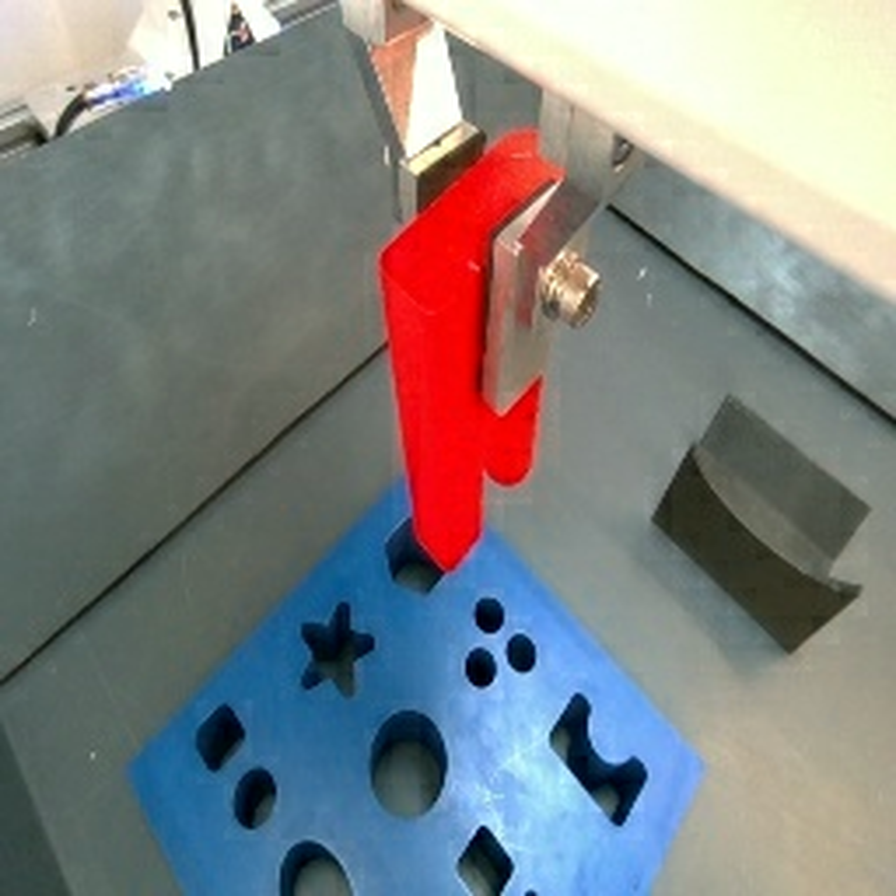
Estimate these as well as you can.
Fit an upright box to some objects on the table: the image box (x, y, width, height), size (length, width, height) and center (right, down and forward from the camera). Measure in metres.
- black curved block: [654, 399, 214, 252]; [0.119, 0.106, 0.062]; [0.240, 0.034, 0.415] m

